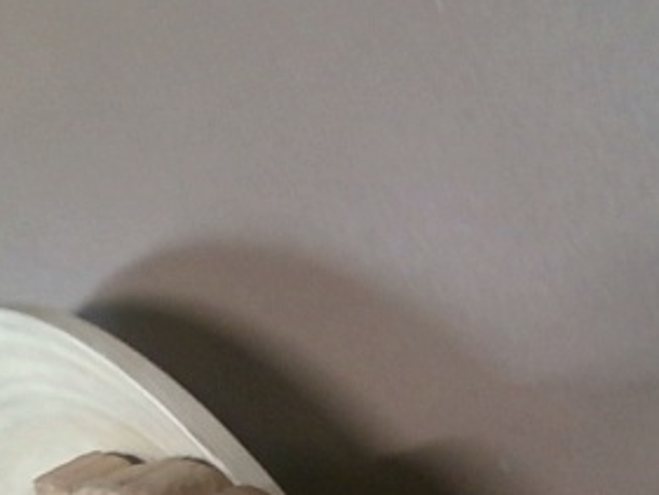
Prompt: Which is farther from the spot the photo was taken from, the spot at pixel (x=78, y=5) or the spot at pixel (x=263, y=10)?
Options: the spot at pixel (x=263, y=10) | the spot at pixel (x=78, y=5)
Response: the spot at pixel (x=78, y=5)

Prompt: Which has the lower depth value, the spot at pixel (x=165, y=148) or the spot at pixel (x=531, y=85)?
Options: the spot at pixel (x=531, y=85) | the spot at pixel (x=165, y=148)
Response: the spot at pixel (x=531, y=85)

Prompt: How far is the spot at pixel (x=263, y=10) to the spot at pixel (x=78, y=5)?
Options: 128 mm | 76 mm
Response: 76 mm

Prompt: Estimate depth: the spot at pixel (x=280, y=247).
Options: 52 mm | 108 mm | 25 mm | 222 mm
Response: 222 mm

